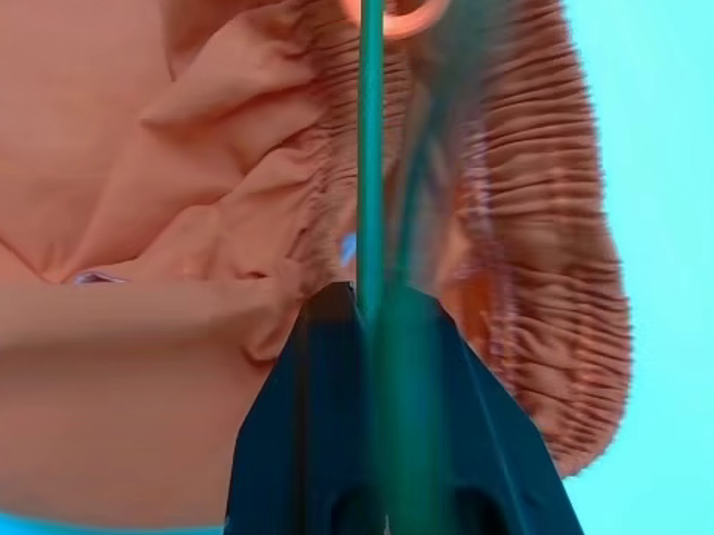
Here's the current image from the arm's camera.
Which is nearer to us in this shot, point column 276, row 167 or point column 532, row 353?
Point column 532, row 353.

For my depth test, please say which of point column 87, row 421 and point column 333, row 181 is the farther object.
Point column 333, row 181.

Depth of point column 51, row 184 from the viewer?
Approximately 6.2 in.

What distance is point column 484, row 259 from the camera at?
Approximately 5.7 in.

